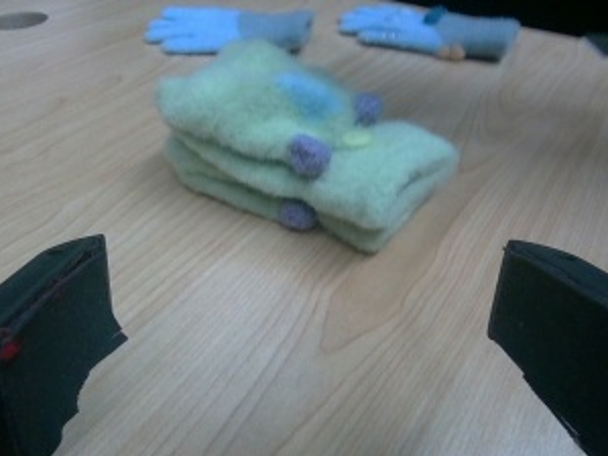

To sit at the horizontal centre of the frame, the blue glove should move right.
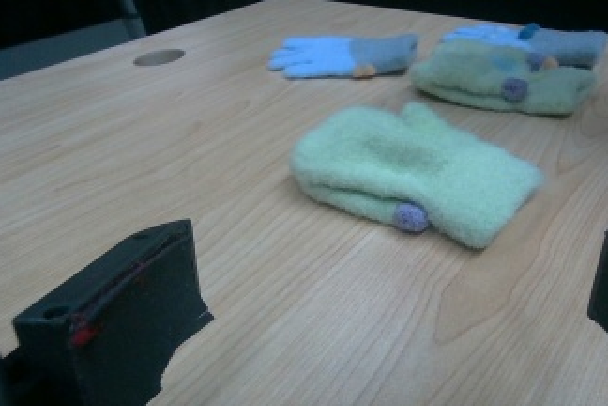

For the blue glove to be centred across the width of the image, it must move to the left.
